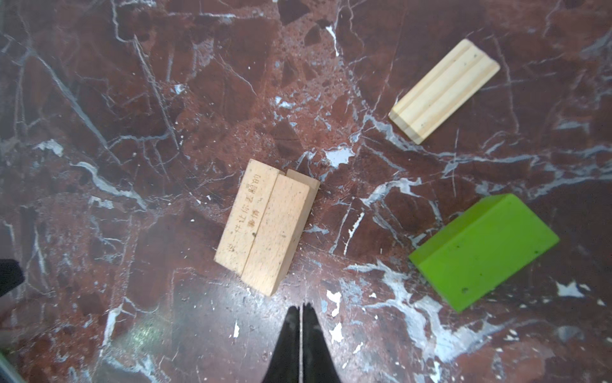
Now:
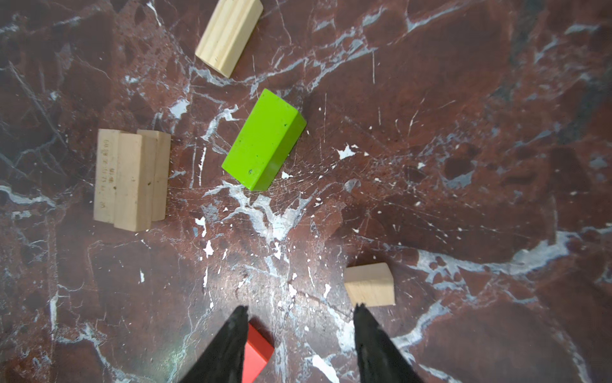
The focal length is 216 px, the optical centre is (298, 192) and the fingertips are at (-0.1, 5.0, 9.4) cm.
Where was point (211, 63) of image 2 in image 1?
[412, 125]
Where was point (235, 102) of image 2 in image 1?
[419, 175]
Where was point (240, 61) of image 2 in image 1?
[438, 130]
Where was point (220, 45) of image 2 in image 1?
[433, 110]
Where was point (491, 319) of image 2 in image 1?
out of view
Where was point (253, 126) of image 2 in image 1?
[483, 234]
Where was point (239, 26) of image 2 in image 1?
[465, 98]
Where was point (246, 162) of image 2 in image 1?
[463, 277]
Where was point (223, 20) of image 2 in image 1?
[445, 83]
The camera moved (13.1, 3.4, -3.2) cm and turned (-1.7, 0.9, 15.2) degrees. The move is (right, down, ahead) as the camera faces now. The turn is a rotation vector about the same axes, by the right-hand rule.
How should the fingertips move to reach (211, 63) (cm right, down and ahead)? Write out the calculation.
Match in image 1: (412, 125)
Lens distortion: small
Without the rotation = (412, 125) rotated by (1.7, -0.9, -15.2) degrees = (387, 91)
Shift in x = 387 − 211 = 176 px
Pixels from centre = 387 − 298 = 89 px
Depth = (focal length × move right − pixels from centre × move ahead) / shift = (216 × 13.1 − 89 × (-3.2)) / 176 = (2829.6 − (-284.8)) / 176 = 3114.4 / 176 = 17.7 cm
Right of the camera ≈ -7.1 cm
Down from the camera ≈ -9.9 cm
From the fingertips = (right, down, depth) − fingertips = (-7.1, -9.9, 17.7) − (-0.1, 5.0, 9.4) = (-7.0, -14.9, 8.3) cm
Between the fingers? no
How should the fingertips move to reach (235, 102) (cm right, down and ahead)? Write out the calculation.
Match in image 1: (419, 175)
Lens distortion: small
Without the rotation = (419, 175) rotated by (1.7, -0.9, -15.2) degrees = (406, 138)
Shift in x = 406 − 235 = 171 px
Pixels from centre = 406 − 298 = 108 px
Depth = (focal length × move right − pixels from centre × move ahead) / shift = (216 × 13.1 − 108 × (-3.2)) / 171 = (2829.6 − (-345.6)) / 171 = 3175.2 / 171 = 18.6 cm
Right of the camera ≈ -5.4 cm
Down from the camera ≈ -7.3 cm
From the fingertips = (right, down, depth) − fingertips = (-5.4, -7.3, 18.6) − (-0.1, 5.0, 9.4) = (-5.3, -12.3, 9.2) cm
Between the fingers? no
